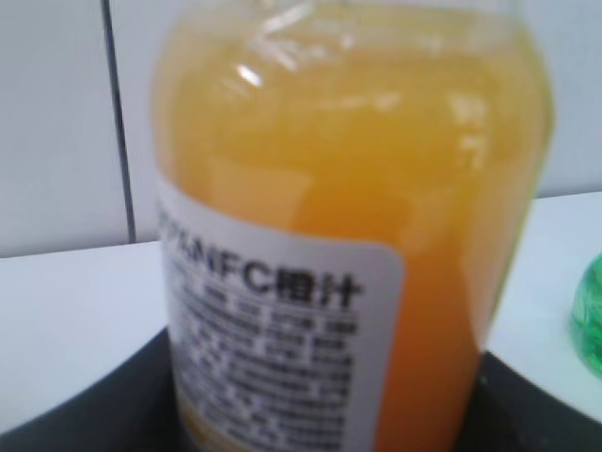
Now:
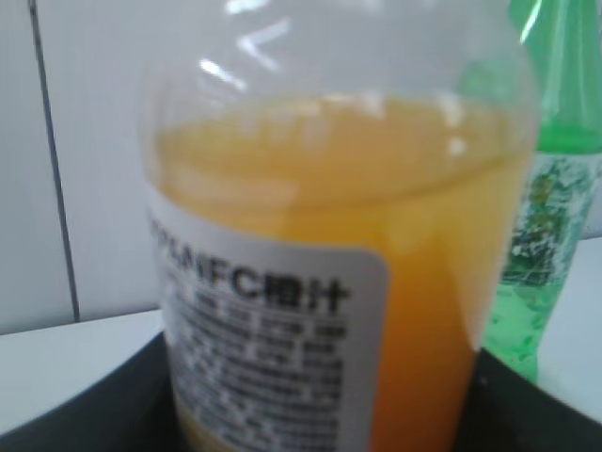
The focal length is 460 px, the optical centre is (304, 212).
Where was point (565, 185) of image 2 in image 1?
out of view
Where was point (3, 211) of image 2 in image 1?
[50, 93]
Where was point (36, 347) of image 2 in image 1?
[92, 270]
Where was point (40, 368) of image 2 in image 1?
[101, 294]
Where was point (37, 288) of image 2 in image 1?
[91, 199]
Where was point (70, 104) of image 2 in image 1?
out of view
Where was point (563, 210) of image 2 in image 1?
out of view
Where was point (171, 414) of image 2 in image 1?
on the gripper
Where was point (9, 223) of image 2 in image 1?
[58, 111]
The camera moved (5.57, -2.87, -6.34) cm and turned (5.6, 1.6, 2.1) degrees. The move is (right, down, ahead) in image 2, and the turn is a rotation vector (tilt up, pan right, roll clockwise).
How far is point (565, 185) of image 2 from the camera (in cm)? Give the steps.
In image 1: out of view, so can't triangulate
Depth ≈ 18.9 cm
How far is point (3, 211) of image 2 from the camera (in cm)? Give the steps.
In image 1: (50, 93)
Lens distortion: small
With the camera's turn undone = (50, 93) rotated by (-5.6, -1.6, -2.1) degrees = (35, 148)
Shift in y = 148 − 211 = -63 px
Pixels from centre = 148 − 212 = -64 px
Depth = (focal length × move down − pixels from centre × move ahead) / shift = (460 × (-2.87) − (-64) × (-6.34)) / (-63) = (-1320.2 − 405.76) / (-63) = -1725.96 / (-63) = 27.4 cm
